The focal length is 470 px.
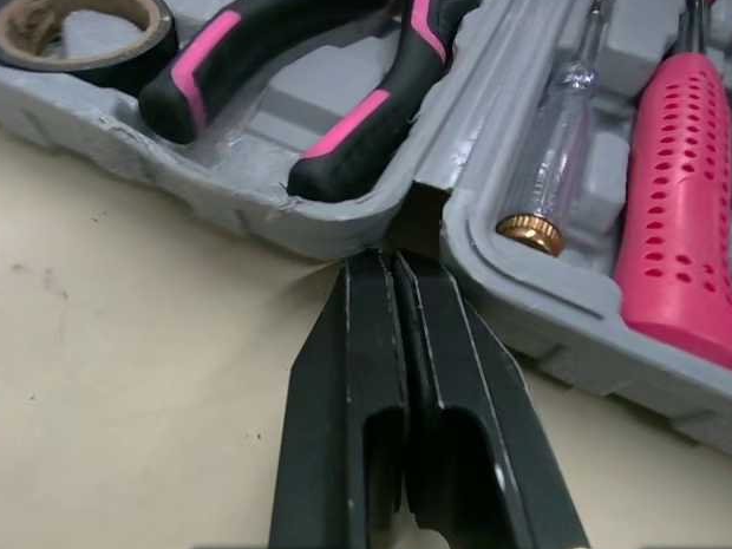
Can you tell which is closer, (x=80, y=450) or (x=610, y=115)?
(x=80, y=450)

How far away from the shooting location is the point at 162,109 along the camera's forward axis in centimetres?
8.9

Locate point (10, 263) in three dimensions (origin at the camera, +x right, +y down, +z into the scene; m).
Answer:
(-0.082, -0.002, 0.106)

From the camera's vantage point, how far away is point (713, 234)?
0.09 m

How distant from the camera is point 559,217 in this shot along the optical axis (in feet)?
0.30

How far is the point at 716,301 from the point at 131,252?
118mm

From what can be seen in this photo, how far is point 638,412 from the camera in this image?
9.5 cm

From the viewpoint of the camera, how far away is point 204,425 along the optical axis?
0.09m

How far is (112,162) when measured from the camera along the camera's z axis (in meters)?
0.10

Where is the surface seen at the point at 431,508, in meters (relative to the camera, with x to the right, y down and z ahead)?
(0.009, 0.032, 0.064)

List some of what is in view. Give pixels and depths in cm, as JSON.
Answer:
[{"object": "pink screwdriver", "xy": [683, 194], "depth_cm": 9.8}, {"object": "black tape roll", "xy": [82, 21], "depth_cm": 10.9}]

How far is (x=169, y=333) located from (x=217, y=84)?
0.05 metres

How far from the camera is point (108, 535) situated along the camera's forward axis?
81 mm

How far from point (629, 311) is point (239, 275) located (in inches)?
3.06

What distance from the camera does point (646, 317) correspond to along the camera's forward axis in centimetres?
7.9

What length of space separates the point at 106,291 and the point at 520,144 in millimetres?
95
